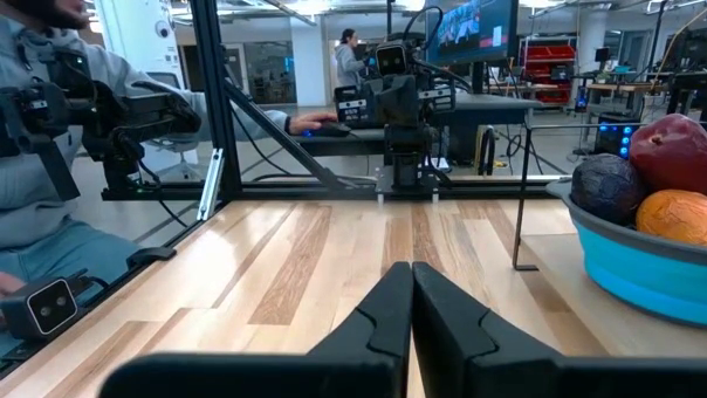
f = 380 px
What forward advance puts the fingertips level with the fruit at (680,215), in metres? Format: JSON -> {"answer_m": 0.164}
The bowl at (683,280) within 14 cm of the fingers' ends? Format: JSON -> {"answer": false}
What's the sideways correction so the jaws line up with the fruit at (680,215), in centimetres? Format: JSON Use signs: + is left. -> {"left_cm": -21.4}
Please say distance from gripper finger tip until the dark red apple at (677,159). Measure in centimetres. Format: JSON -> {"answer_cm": 30.7}
